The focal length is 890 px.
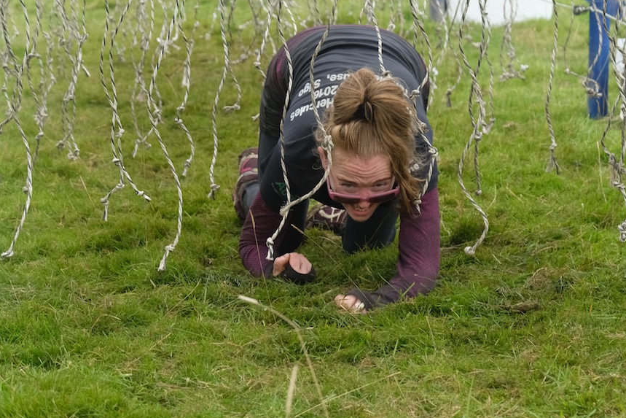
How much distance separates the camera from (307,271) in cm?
366

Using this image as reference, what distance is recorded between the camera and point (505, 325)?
129 inches

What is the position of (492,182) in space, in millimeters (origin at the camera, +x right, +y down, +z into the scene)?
(950, -143, 4746)

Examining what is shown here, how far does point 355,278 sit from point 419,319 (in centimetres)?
52

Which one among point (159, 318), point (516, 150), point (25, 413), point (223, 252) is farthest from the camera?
point (516, 150)

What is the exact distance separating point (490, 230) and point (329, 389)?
1.61 metres

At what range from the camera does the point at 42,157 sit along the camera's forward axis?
208 inches

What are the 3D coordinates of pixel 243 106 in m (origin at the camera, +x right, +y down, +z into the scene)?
(-0.50, -0.73, 6.30)

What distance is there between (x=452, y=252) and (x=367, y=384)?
1260mm

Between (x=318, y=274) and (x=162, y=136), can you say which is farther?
(x=162, y=136)

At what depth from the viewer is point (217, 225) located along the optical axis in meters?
4.36

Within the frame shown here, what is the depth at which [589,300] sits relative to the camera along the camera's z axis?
337 centimetres

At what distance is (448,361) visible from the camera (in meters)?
3.00

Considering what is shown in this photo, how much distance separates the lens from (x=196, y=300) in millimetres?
3495

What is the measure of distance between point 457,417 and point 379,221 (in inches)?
53.3

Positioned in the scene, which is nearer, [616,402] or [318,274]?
[616,402]

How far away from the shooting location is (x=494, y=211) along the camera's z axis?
14.4 ft

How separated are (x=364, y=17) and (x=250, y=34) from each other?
1.02m

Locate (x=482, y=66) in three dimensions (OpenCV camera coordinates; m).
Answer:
(1.29, -1.09, 6.85)

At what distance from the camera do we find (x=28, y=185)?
3043mm

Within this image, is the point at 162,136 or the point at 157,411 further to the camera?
the point at 162,136

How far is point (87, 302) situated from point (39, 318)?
0.78ft

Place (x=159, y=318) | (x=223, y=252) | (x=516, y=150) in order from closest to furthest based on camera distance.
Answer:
(x=159, y=318) < (x=223, y=252) < (x=516, y=150)
